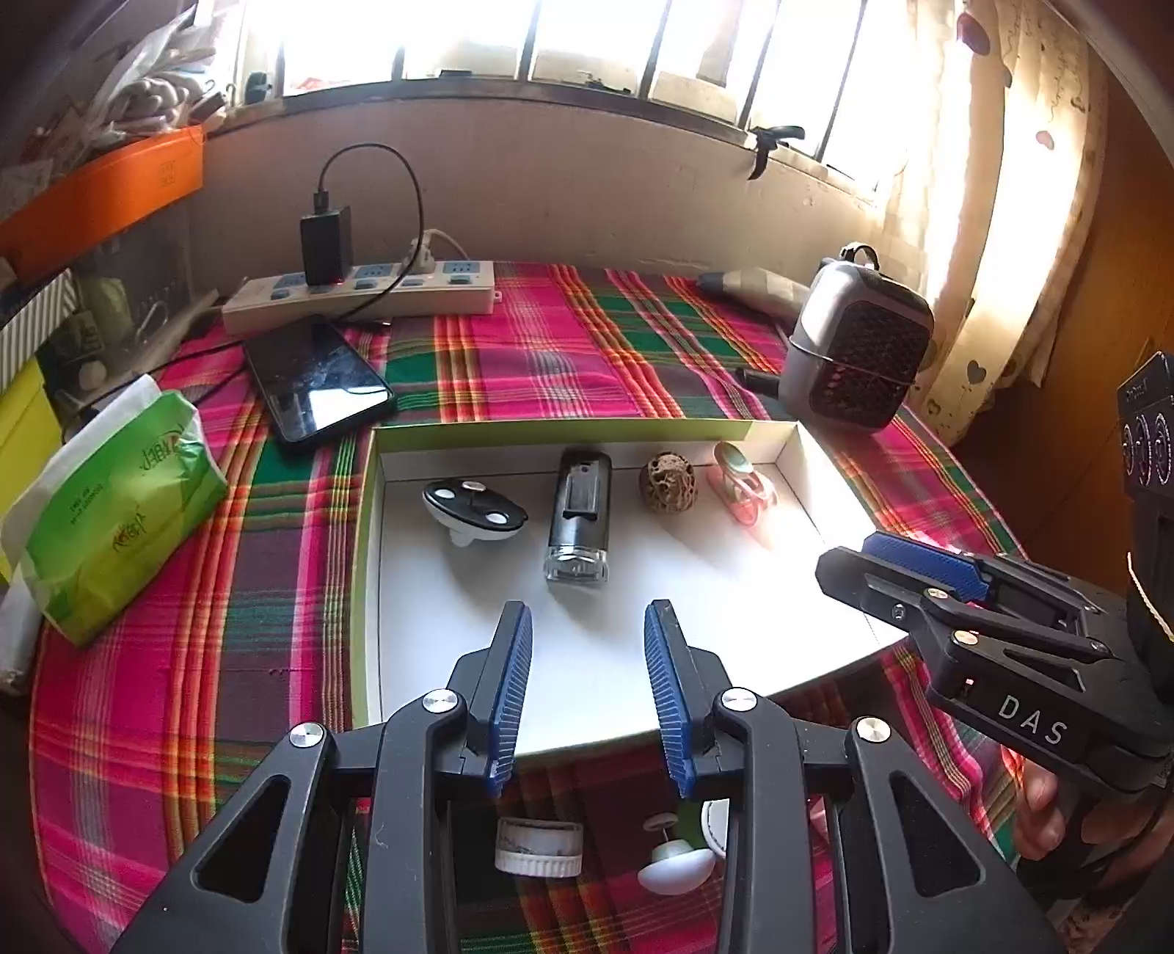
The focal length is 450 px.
gripper aperture needed for the brown wrinkled ball?

2.8 cm

The power strip or the brown wrinkled ball, which one's closer?
Options: the brown wrinkled ball | the power strip

the brown wrinkled ball

Please tell me the depth of the white knob as seen from the camera.
Options: 10.8 cm | 24.4 cm | 16.2 cm

10.8 cm

hey which is further back, the phone or the black-and-white oval disc
Options: the phone | the black-and-white oval disc

the phone

Identify the one closer to the camera: the pink clip or the white cap.
Options: the white cap | the pink clip

the white cap

